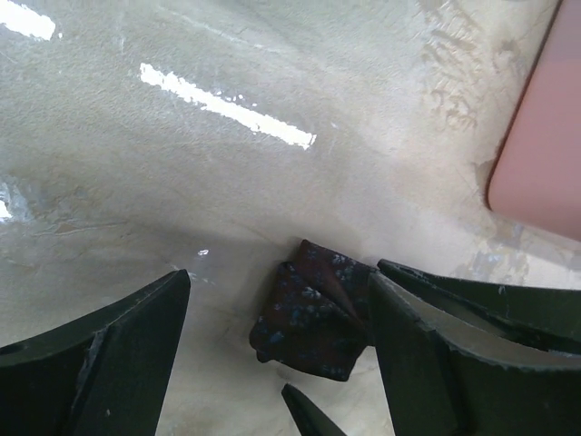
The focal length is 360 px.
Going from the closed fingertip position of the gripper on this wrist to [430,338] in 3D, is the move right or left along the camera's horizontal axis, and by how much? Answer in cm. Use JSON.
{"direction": "right", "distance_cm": 3.9}

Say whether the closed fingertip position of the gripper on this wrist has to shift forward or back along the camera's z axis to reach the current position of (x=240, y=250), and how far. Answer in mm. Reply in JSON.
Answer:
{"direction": "forward", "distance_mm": 28}

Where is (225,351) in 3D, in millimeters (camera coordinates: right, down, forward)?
(-38, 70, 188)

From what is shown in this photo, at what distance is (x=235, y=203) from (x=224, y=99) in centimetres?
4.7

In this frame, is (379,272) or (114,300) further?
(379,272)

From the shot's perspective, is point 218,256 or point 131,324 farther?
point 218,256

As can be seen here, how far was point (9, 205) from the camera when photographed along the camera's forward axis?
0.124 meters

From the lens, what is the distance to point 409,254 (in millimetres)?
244

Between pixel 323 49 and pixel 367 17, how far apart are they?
0.101 ft

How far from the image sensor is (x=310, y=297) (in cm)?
17.5

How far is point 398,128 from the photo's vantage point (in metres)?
0.208

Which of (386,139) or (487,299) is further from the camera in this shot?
(386,139)

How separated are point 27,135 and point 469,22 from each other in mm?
238

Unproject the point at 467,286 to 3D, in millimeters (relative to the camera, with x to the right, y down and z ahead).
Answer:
(81, 31, 166)

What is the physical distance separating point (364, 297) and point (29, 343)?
15.6cm

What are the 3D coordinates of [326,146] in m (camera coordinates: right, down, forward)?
(0.016, -0.039, 0.185)

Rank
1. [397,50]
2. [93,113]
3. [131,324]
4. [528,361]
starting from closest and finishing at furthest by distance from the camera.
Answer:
[528,361], [131,324], [93,113], [397,50]

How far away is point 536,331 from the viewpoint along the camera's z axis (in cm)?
13.3

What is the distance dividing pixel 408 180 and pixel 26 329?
0.208 metres

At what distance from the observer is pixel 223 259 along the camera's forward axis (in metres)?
0.173

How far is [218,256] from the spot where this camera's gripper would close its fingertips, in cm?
3.8

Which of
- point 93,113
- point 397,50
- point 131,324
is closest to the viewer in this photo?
point 131,324

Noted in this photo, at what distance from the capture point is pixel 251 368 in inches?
7.89

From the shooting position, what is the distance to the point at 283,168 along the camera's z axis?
17.7 cm

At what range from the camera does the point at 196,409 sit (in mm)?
189

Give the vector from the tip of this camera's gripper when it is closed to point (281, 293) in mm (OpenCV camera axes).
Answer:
(1, 11, 25)

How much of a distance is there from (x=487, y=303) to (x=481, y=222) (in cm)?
14.3
